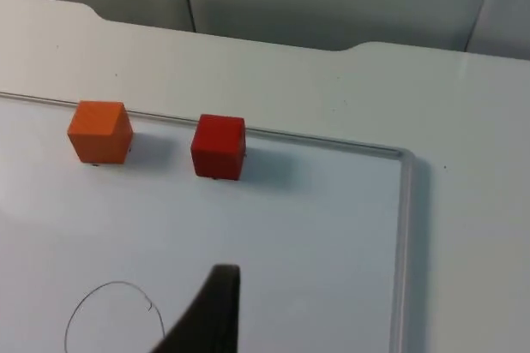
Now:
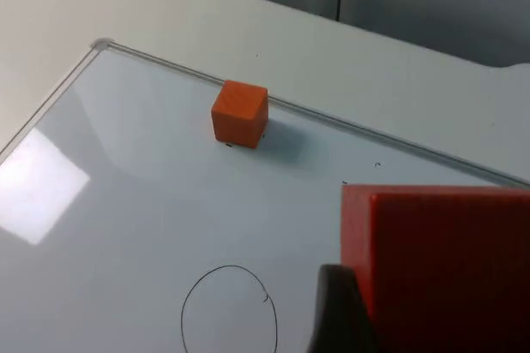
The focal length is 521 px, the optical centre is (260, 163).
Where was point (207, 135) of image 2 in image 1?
[69, 159]
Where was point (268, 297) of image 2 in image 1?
[153, 305]
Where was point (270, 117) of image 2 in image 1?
[135, 131]
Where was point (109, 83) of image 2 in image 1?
out of view
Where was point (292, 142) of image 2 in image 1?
[159, 151]
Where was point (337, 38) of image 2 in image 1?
[191, 45]
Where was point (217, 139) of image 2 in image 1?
[81, 161]
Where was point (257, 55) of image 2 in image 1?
[115, 74]
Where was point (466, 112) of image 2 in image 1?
[317, 94]
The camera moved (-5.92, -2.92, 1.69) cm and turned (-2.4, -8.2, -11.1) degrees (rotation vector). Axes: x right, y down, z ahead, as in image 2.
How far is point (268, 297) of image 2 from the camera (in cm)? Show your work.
Same point in image 1: (153, 305)
Lens distortion: small
Without the rotation = (153, 305) rotated by (2.4, 8.2, 11.1) degrees = (207, 264)
Shift in x = 207 - 268 = -61 px
Pixels from centre = 207 - 260 = -53 px
Depth = (focal length * move right - pixels from centre * move ahead) / shift = (521 * (-5.92) - (-53) * 1.69) / (-61) = (-3084.32 - (-89.57)) / (-61) = -2994.75 / (-61) = 49.1 cm
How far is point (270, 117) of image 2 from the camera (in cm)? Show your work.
Same point in image 1: (135, 131)
Lens distortion: small
Without the rotation = (135, 131) rotated by (2.4, 8.2, 11.1) degrees = (221, 94)
Shift in x = 221 - 270 = -49 px
Pixels from centre = 221 - 260 = -39 px
Depth = (focal length * move right - pixels from centre * move ahead) / shift = (521 * (-5.92) - (-39) * 1.69) / (-49) = (-3084.32 - (-65.91)) / (-49) = -3018.41 / (-49) = 61.6 cm
